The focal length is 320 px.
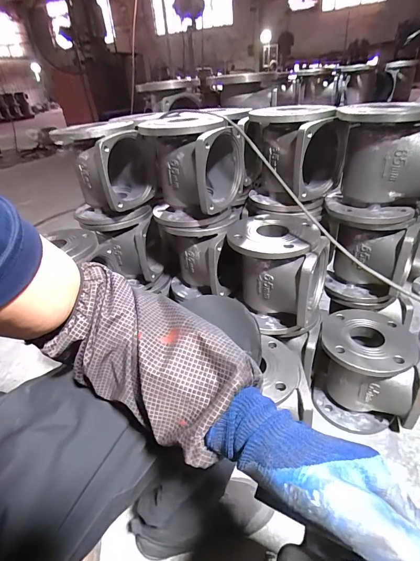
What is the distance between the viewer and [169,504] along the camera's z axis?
1.433 feet

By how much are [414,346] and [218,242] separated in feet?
1.42

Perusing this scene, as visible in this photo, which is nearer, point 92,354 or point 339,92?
point 92,354

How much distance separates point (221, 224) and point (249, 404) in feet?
1.63

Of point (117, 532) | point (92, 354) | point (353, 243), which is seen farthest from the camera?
point (353, 243)

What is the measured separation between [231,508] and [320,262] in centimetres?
47.6

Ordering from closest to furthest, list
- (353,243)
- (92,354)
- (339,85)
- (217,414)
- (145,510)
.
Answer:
(217,414) → (92,354) → (145,510) → (353,243) → (339,85)

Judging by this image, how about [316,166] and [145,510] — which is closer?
[145,510]

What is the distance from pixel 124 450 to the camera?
0.31 metres

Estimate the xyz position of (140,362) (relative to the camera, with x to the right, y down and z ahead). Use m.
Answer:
(-0.057, 0.067, 0.266)

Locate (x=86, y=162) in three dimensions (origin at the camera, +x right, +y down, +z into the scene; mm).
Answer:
(-257, -245, 672)

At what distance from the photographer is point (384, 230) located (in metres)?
0.65

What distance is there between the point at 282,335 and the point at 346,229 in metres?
0.26

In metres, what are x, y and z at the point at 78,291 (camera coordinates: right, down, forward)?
(-0.118, 0.010, 0.289)

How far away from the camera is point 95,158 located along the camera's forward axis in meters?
0.65

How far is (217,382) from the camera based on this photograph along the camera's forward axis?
0.822 ft

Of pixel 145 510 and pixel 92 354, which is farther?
pixel 145 510

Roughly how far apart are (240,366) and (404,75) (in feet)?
6.70

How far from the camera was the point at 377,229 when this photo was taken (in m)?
0.64

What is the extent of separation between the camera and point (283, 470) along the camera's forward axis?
204mm

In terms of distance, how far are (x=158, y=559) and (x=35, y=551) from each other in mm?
353

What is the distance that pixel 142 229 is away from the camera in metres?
0.75

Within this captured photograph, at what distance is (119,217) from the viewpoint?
0.73 metres
